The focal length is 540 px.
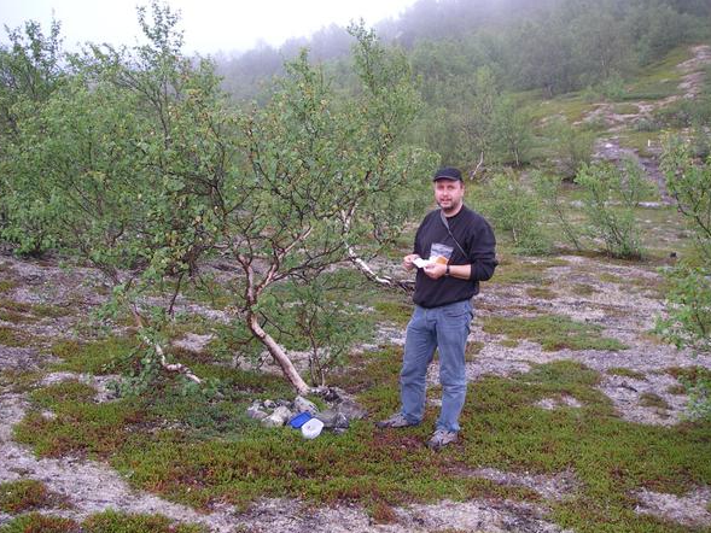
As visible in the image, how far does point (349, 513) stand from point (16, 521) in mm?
4225

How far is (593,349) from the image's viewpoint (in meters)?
16.9

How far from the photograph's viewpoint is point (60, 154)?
10.7 meters

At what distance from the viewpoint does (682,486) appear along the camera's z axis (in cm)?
895

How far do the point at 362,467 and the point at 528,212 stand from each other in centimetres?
2752

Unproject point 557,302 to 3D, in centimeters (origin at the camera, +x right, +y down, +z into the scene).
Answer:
(848, 150, 2283)

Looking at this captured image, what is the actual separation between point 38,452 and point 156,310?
2.82 m

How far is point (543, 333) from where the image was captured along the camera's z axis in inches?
727

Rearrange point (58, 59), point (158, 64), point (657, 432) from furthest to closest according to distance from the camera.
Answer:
point (58, 59)
point (158, 64)
point (657, 432)

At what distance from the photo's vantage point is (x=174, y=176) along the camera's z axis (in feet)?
29.9

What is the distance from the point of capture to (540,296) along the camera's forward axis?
939 inches

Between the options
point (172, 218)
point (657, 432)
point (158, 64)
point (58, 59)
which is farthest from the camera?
point (58, 59)

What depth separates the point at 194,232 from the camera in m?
8.82

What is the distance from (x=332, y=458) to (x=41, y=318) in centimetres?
1117

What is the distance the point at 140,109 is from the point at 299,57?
19.9 ft

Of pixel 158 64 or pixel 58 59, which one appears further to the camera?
pixel 58 59

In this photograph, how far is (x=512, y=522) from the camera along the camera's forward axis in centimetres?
773

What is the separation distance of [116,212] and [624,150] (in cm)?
7214

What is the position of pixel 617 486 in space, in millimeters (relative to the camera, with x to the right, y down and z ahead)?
(4265, 3588, 8844)

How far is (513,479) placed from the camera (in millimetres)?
9025

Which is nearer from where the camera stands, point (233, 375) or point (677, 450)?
point (677, 450)

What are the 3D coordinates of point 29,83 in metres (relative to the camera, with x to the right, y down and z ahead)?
(-13.53, -7.59, 22.22)

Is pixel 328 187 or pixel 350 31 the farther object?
pixel 350 31
